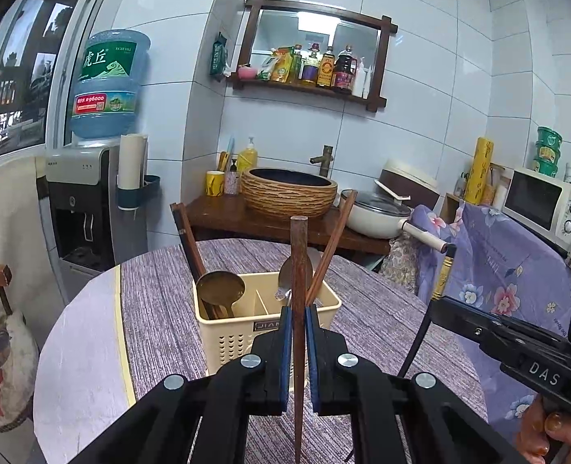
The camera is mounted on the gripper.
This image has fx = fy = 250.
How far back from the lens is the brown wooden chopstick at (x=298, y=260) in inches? 4.2
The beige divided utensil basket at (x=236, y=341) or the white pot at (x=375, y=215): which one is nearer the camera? beige divided utensil basket
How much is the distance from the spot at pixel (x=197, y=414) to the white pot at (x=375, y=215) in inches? 32.6
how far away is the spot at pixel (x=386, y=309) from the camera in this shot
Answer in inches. 19.3
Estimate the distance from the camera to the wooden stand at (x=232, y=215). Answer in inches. 35.3
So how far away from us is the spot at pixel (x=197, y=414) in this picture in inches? 2.5
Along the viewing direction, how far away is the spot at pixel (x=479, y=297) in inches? 31.2
